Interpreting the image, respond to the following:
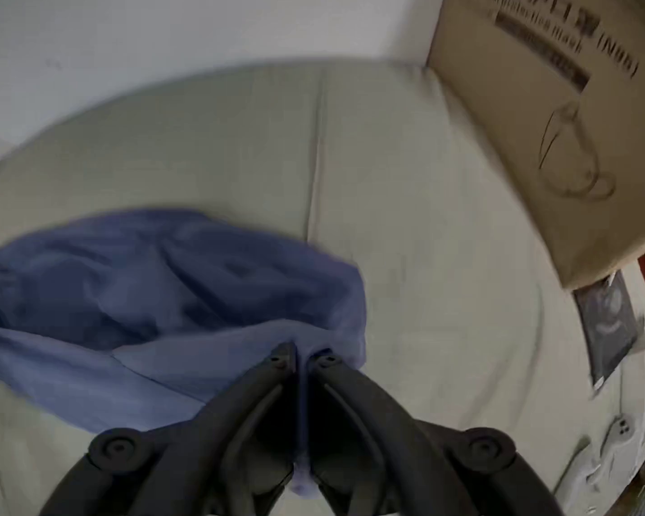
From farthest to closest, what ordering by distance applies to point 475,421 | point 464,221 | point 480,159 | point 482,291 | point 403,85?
point 403,85 > point 480,159 > point 464,221 > point 482,291 > point 475,421

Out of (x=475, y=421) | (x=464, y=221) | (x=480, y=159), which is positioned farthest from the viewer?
(x=480, y=159)

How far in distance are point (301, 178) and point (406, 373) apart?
0.23 metres

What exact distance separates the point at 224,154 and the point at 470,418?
16.30 inches

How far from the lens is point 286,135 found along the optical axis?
12.59 inches

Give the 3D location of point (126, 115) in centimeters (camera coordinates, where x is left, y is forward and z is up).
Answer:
(37.7, 34.3, 27.5)

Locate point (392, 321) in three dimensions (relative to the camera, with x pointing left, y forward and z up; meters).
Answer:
(-0.065, 0.228, -0.059)

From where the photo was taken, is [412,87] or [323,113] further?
[412,87]

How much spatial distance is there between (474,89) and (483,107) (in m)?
0.04

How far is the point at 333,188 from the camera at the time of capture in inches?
11.24

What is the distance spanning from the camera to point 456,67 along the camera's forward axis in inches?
15.62

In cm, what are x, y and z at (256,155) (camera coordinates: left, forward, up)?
(8.3, 30.2, 13.2)

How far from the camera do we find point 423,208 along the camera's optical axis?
285mm

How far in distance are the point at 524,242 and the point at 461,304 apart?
0.502 ft

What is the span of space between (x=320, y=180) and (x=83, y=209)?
342 millimetres

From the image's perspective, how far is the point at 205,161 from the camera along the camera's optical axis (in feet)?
0.96

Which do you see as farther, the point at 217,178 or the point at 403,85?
the point at 403,85

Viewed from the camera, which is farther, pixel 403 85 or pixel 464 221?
pixel 403 85

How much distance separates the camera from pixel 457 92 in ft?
1.39

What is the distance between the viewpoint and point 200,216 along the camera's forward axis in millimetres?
253

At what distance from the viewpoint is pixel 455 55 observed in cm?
38.4

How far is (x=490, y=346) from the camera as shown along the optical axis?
0.22m

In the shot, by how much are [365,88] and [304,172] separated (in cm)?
24.7
